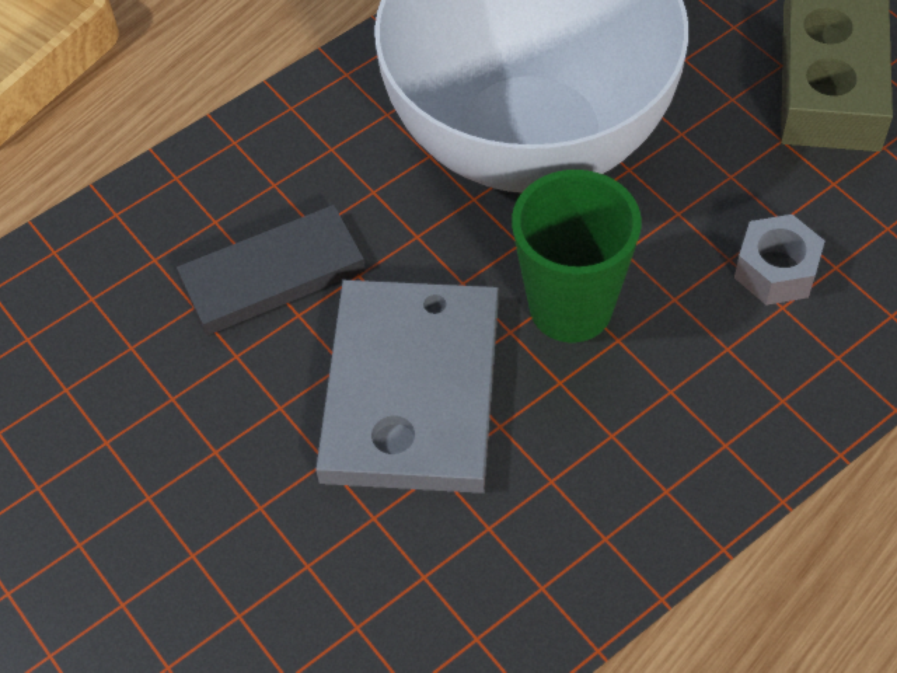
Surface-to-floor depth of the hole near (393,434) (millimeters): 7
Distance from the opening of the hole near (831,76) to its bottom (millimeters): 17
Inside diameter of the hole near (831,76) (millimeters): 22
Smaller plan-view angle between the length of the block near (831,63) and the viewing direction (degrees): 11
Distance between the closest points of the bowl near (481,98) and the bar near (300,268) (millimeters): 47
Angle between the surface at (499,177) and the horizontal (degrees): 73
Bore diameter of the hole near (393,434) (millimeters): 17
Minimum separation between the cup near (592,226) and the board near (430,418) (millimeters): 12
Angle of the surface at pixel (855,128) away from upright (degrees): 0
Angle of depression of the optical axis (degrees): 58
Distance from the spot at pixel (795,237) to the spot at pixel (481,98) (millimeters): 160
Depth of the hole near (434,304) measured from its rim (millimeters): 9
